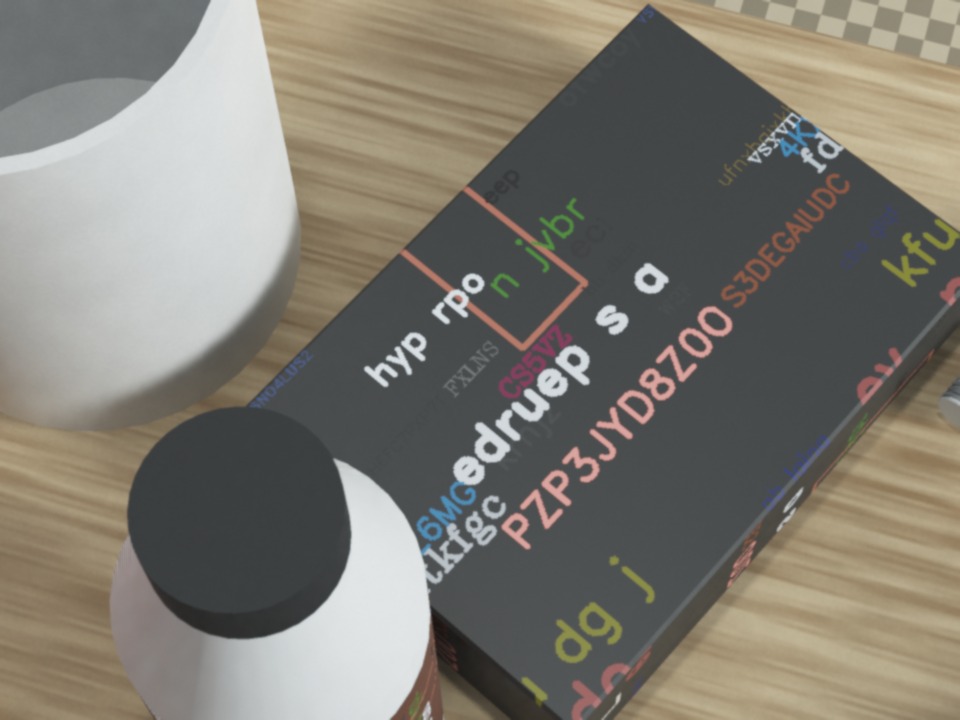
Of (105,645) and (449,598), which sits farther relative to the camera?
(105,645)

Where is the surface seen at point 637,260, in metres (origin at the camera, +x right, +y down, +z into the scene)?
(0.031, -0.020, 0.423)

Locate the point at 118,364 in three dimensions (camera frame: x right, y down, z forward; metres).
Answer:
(-0.070, 0.001, 0.416)

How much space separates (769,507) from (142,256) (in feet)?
0.411

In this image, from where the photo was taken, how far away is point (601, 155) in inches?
17.04

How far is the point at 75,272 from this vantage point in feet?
1.239

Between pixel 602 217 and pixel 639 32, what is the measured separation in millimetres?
44

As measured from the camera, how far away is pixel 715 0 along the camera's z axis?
4.689 ft

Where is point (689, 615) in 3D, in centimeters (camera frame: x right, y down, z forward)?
(4.0, 4.9, 40.9)

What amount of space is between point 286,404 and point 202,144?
6.4 centimetres

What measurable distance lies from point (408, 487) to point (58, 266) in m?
0.079

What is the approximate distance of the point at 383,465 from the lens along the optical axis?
1.337 feet

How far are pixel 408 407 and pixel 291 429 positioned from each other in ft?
0.373

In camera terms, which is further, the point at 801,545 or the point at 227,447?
the point at 801,545

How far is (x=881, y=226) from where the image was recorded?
42.6 centimetres

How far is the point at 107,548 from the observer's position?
0.435 m

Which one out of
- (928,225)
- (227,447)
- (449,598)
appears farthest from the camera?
(928,225)

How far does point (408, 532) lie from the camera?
0.334 meters

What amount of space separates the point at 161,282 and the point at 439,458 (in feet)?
0.203

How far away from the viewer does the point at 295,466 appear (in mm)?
297

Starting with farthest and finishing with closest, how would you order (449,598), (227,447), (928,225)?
(928,225), (449,598), (227,447)

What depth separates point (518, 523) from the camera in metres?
0.402

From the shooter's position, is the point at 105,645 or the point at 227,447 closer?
the point at 227,447
